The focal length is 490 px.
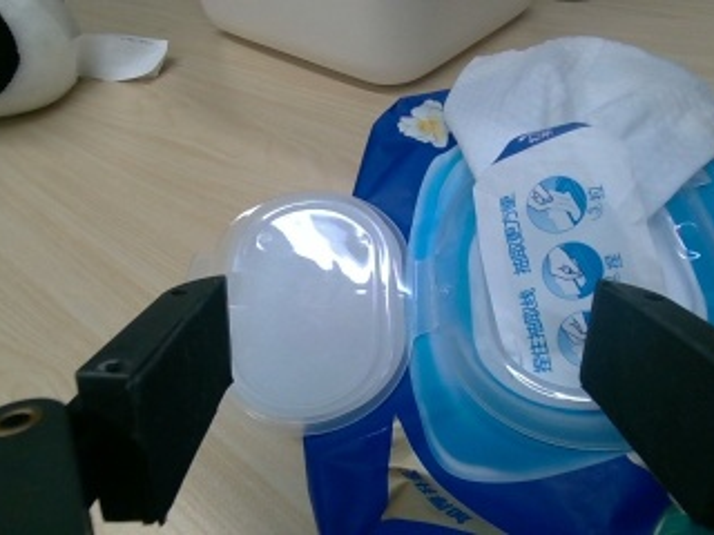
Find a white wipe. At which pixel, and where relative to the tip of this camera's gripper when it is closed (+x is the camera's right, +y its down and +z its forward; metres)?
[603, 105], offset (0.066, -0.058, 0.035)

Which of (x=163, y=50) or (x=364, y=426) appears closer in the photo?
(x=364, y=426)

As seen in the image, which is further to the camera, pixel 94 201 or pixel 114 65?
pixel 114 65

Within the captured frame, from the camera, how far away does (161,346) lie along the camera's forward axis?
0.071 metres

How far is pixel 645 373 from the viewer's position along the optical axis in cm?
7.8

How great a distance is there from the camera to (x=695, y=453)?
0.068 metres

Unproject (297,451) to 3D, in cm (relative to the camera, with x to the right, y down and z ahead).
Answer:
(-2.0, 6.2, 16.3)

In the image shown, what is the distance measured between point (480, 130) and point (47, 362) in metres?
0.199

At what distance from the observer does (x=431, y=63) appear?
0.304 meters

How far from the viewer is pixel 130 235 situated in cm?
25.6

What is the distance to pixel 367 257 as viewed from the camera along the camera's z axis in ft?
0.529

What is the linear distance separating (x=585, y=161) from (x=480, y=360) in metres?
0.058

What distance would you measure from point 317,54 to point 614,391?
0.304 meters

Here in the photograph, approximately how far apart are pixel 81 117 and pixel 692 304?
397mm

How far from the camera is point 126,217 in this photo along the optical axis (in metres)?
0.267

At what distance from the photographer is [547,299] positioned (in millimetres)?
125

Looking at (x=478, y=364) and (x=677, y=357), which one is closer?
(x=677, y=357)

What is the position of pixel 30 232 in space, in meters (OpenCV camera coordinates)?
(-0.184, -0.020, 0.271)
